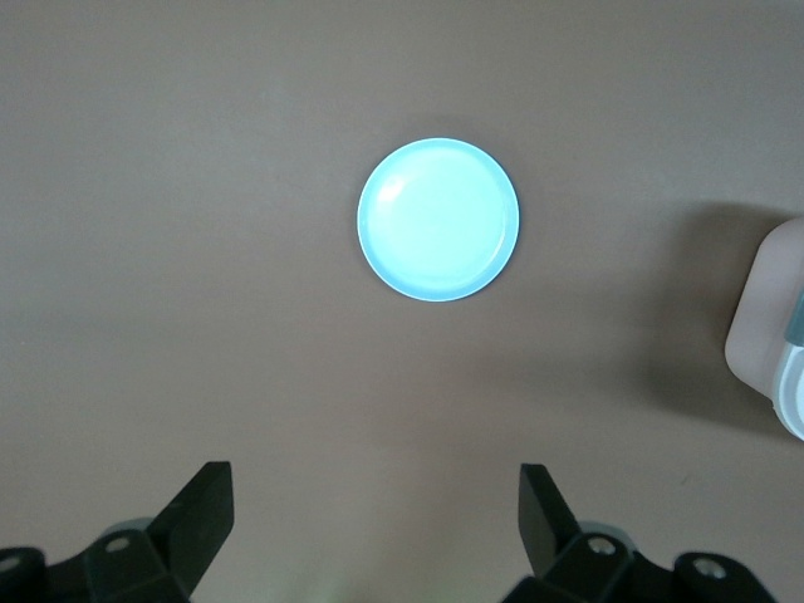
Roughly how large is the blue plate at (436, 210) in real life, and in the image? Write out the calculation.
Real span ≈ 18.5 cm
Opposite edges: (437, 138), (437, 300)
Span in the image = 300 - 138 = 162 px
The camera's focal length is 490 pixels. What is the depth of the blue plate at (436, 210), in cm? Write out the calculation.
Depth = focal length × real span / span in the image = 490 × 18.5 / 162 = 56.0 cm
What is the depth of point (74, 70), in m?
0.577
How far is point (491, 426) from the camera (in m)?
0.613
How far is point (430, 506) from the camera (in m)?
0.638
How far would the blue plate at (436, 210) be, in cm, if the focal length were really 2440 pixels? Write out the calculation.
Depth = focal length × real span / span in the image = 2440 × 18.5 / 162 = 278.6 cm
